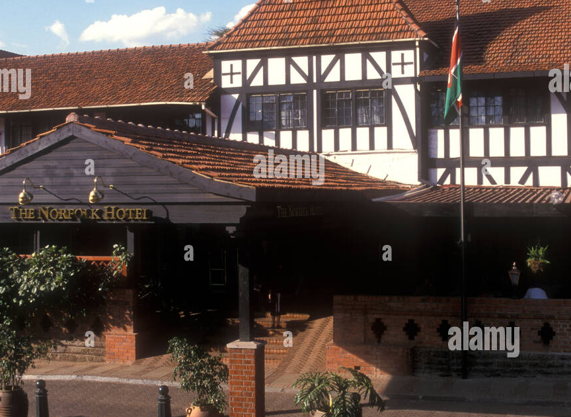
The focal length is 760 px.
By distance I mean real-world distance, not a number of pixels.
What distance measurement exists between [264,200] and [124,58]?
17065 millimetres

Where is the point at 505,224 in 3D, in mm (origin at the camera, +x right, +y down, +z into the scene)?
(5246, 385, 18109)

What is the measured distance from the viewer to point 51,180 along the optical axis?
33.1 ft

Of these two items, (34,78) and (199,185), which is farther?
(34,78)

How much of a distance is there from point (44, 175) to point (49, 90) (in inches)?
562

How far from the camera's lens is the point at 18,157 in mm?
10203

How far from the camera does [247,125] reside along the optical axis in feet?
66.7

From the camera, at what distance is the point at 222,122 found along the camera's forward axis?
2062 centimetres

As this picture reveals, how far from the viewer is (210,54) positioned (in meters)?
20.8

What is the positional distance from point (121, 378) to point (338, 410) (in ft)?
20.4

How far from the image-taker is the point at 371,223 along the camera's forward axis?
59.0 feet

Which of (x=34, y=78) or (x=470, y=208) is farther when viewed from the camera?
(x=34, y=78)

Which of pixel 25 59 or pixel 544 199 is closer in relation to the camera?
pixel 544 199

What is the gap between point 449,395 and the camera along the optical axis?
40.4 ft

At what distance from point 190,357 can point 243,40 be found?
1269cm

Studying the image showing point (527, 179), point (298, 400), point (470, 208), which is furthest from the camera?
point (527, 179)

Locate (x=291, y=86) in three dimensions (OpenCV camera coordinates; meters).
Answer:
(0.17, -3.21, 20.02)

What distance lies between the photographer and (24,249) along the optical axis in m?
22.6

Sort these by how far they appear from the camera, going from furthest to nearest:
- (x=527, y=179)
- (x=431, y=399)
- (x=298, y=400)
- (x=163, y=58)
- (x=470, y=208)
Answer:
(x=163, y=58)
(x=527, y=179)
(x=470, y=208)
(x=431, y=399)
(x=298, y=400)

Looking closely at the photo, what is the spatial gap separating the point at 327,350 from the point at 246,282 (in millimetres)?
5461

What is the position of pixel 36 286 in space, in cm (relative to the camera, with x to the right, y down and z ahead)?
(-479, 149, 1466)

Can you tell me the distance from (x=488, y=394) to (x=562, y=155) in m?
8.13

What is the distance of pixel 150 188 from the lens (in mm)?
9638
